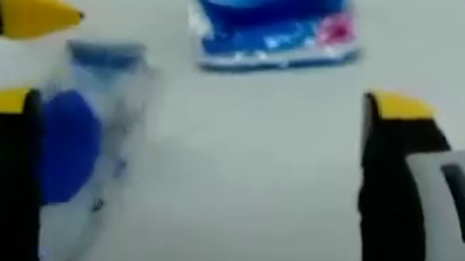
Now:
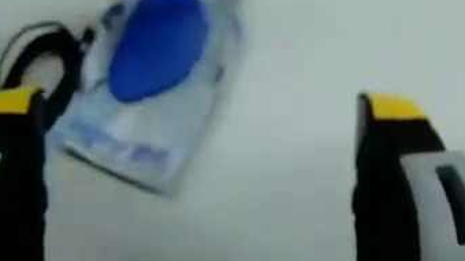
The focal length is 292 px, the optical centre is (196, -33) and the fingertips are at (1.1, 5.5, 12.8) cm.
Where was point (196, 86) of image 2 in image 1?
[78, 210]
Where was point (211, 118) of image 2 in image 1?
[93, 236]
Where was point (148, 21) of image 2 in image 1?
[53, 129]
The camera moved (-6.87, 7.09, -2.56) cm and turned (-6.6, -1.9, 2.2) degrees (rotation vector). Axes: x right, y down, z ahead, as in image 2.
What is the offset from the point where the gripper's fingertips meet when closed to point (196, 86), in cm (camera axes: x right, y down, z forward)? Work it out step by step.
Same point in image 1: (78, 210)
Lens distortion: too large to triangulate
Estimated depth: about 17.7 cm
Right of the camera: about 0.0 cm
Down from the camera: about 7.7 cm
From the fingertips = (right, down, depth) - fingertips = (0.0, 7.7, 17.7) - (1.1, 5.5, 12.8) = (-1.1, 2.2, 4.9) cm
Is that point where the fingertips would close? no
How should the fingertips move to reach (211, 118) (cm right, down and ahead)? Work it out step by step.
Same point in image 1: (93, 236)
Lens distortion: too large to triangulate
Estimated depth: about 16.9 cm
Right of the camera: about 1.0 cm
Down from the camera: about 9.7 cm
From the fingertips = (right, down, depth) - fingertips = (1.0, 9.7, 16.9) - (1.1, 5.5, 12.8) = (-0.1, 4.2, 4.1) cm
Is that point where the fingertips would close? no
